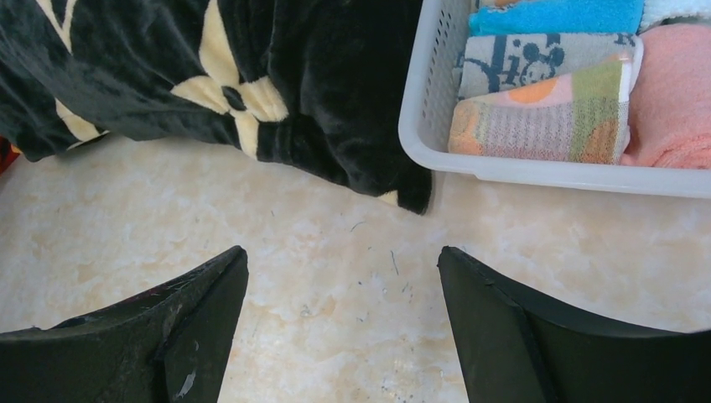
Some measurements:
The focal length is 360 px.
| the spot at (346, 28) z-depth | 293mm |
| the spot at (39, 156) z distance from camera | 514mm |
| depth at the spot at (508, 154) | 282mm |
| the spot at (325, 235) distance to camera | 381mm |
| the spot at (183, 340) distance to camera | 90mm |
